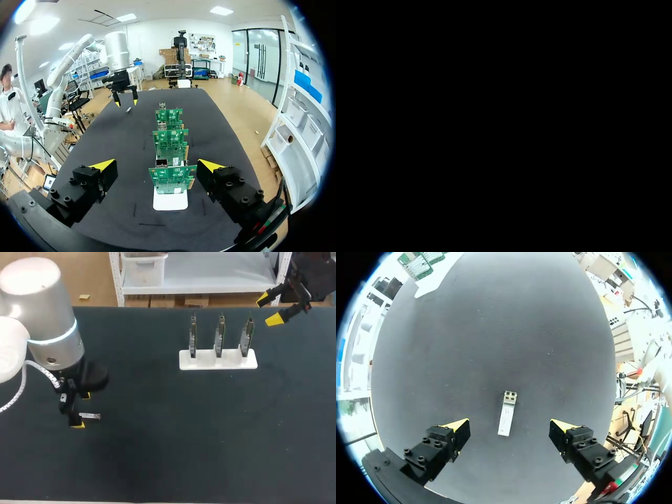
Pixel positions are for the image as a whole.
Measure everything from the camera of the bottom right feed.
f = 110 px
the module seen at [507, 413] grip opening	14 millimetres.
